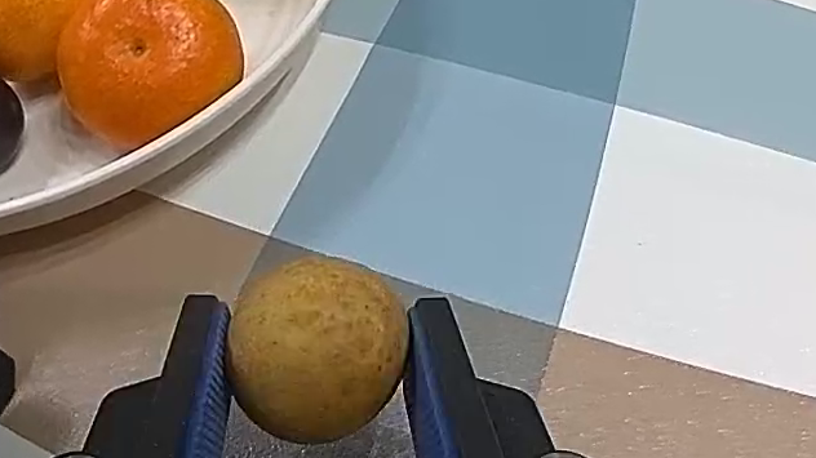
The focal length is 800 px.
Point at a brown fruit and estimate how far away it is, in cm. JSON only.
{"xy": [315, 348], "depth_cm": 11.1}
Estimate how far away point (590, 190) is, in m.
0.18
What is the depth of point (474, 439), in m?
0.09
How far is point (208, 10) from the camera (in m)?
0.18
